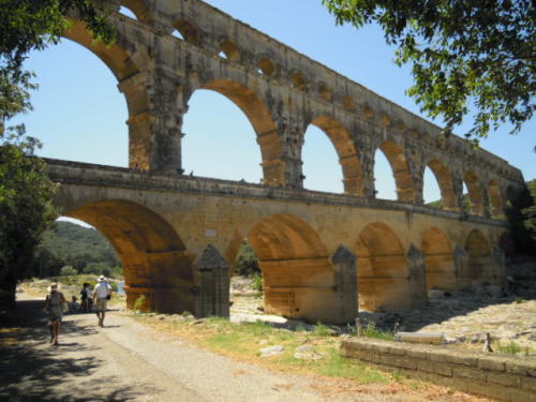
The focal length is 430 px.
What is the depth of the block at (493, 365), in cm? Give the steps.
Edge pixels: (478, 361), (506, 368)
Physical size ≈ 38.2 cm
Apparent size = √((506 − 478)² + (368 − 361)²) = 29 px
Depth = focal length × physical size / apparent size = 430 × 38.2 / 29 = 566.4 cm
